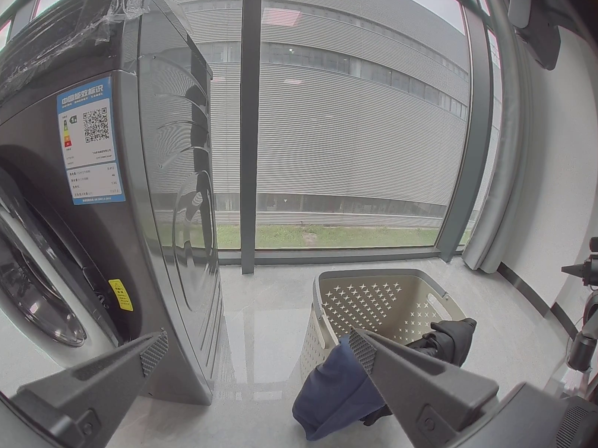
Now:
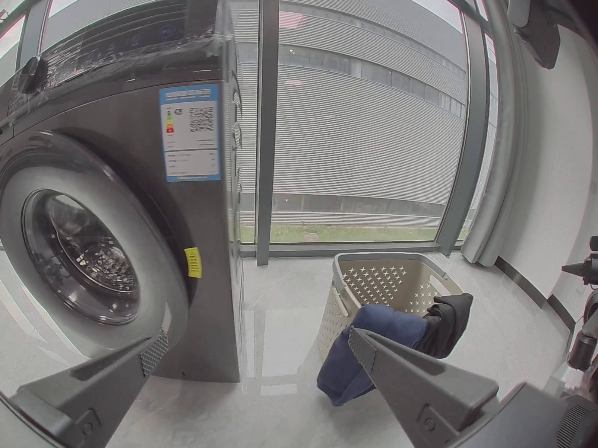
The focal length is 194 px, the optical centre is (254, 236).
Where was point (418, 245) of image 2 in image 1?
[417, 250]
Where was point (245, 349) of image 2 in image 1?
[220, 367]
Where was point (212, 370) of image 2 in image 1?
[182, 391]
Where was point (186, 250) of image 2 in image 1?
[111, 282]
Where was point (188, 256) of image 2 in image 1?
[114, 288]
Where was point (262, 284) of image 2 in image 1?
[246, 295]
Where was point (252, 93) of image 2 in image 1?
[234, 89]
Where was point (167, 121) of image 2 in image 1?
[64, 132]
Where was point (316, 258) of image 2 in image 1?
[306, 266]
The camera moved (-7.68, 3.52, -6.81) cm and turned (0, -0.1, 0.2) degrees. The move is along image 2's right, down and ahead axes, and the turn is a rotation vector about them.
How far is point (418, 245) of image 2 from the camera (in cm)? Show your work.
In image 1: (417, 250)
Lens distortion: too large to triangulate
Depth ~ 121.5 cm
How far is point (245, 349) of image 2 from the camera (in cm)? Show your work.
In image 1: (220, 367)
Lens distortion: too large to triangulate
Depth ~ 63.0 cm
